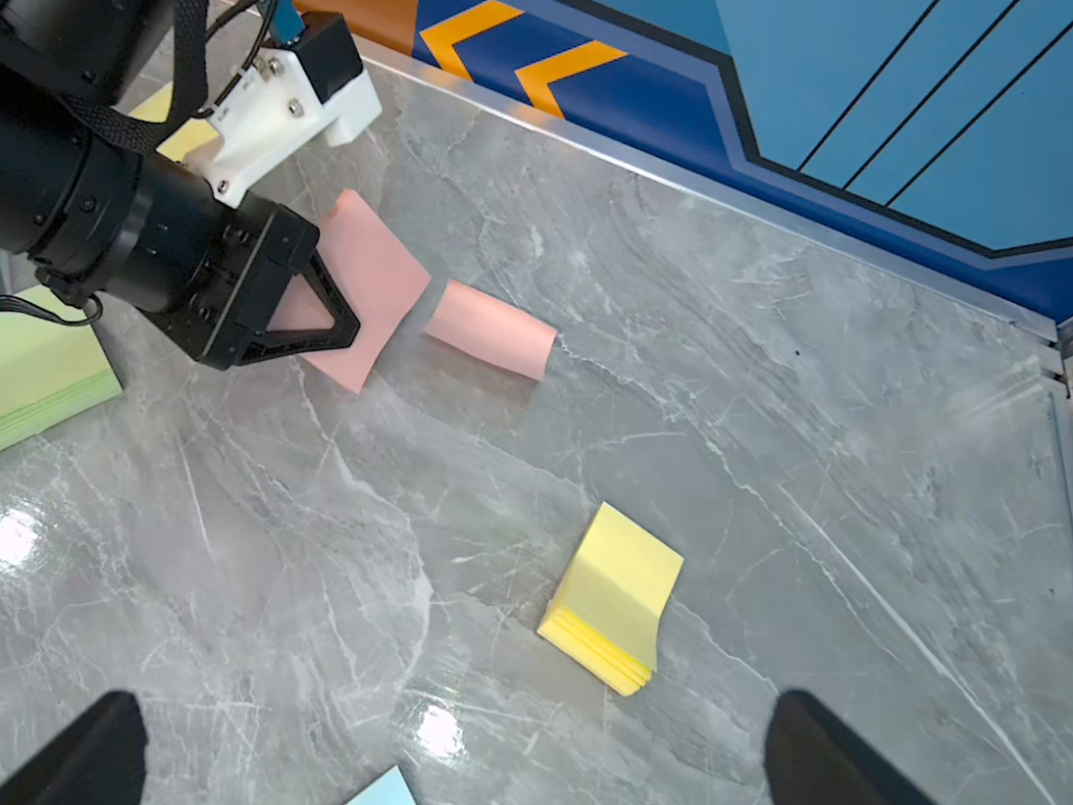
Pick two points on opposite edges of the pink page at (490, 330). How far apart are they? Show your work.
Actual size ≈ 7.6 cm
Endpoints: (438, 305), (548, 358)
Size in the image = √((548 - 438)² + (358 - 305)²) = 122 px
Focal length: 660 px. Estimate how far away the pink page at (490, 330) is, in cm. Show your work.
Depth = focal length · actual size / size in the image = 660 · 7.6 / 122 = 41.1 cm
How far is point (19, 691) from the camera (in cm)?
29.3
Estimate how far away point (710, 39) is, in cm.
46.4
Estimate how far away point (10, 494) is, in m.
0.329
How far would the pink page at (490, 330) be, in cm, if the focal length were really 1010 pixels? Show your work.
Depth = focal length · actual size / size in the image = 1010 · 7.6 / 122 = 62.9 cm
